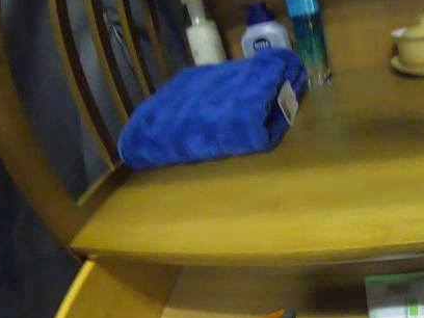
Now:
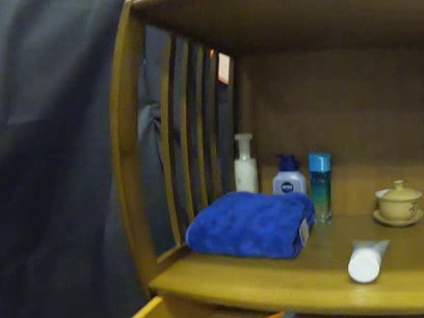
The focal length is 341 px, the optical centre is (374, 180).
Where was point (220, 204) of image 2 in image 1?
[166, 89]
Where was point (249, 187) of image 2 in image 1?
[212, 58]
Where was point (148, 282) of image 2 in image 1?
[69, 240]
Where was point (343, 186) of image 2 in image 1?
[342, 31]
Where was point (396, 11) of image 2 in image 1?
out of view
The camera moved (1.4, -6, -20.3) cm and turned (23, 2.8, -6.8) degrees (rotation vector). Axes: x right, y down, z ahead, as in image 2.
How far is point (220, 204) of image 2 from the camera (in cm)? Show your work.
Match in image 1: (166, 89)
Lens distortion: too large to triangulate
Estimated depth: about 55.2 cm
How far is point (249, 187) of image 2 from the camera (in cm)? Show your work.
Match in image 1: (212, 58)
Lens distortion: too large to triangulate
Estimated depth: about 67.0 cm
